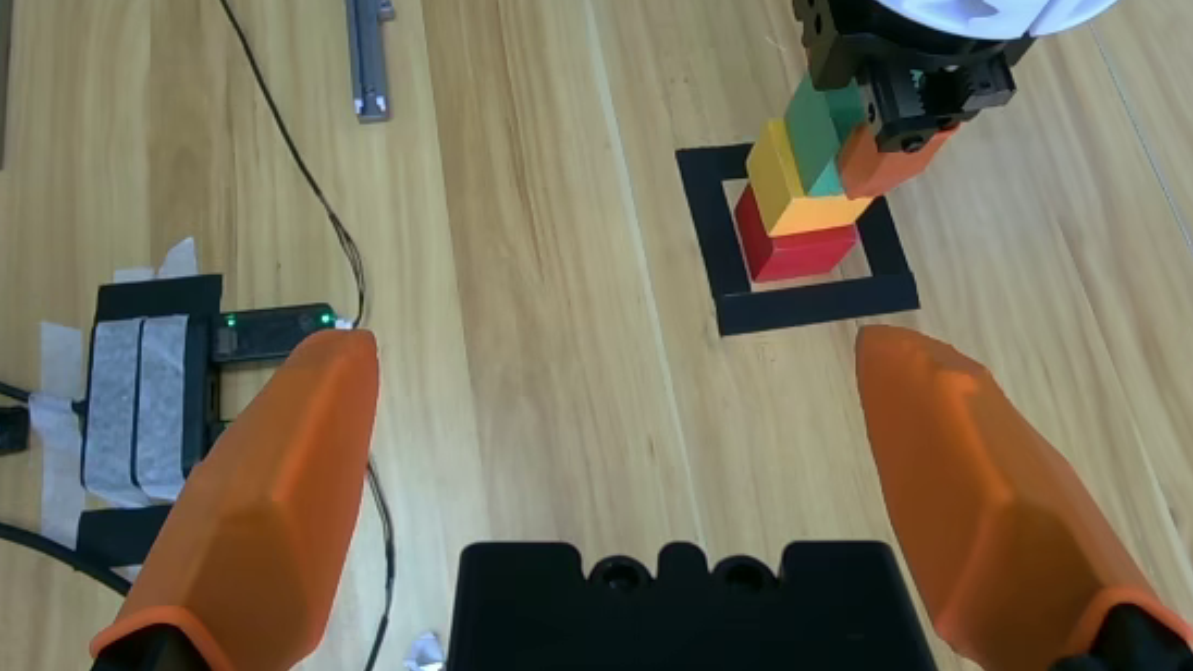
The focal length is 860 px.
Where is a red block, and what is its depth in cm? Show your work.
Location: (810, 253)
Edge pixels: (739, 230), (835, 265)
Size in pixels = √((835 - 739)² + (265 - 230)²) = 102 px
True size ≈ 4.8 cm
Depth = focal length × true size / size in pixels = 860 × 4.8 / 102 = 40.5 cm
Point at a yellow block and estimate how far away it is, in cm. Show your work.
Location: (786, 210)
Edge pixels: (749, 153), (831, 227)
Size in pixels = √((831 - 749)² + (227 - 153)²) = 110 px
True size ≈ 4.9 cm
Depth = focal length × true size / size in pixels = 860 × 4.9 / 110 = 38.3 cm
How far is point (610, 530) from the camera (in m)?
0.37
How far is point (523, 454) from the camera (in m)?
0.38
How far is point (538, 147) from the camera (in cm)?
43.5
